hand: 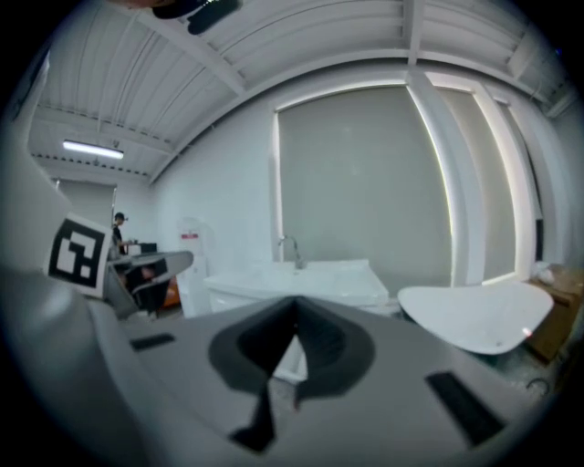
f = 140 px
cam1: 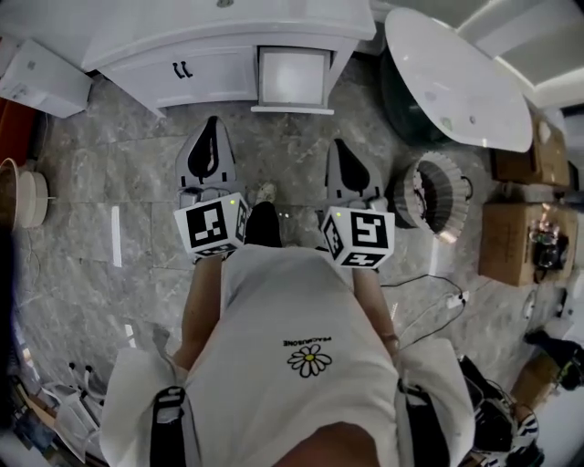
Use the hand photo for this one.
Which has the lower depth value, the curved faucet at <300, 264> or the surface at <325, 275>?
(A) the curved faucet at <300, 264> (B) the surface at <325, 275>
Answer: B
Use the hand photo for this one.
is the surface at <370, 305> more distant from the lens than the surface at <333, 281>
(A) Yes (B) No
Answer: B
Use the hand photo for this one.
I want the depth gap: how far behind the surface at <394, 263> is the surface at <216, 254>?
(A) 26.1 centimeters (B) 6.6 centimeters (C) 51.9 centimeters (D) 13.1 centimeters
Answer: C
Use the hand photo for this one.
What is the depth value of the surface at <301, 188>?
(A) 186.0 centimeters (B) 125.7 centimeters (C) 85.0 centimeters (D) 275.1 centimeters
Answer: B
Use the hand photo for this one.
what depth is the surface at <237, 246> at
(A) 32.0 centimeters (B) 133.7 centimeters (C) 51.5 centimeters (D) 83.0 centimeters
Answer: B
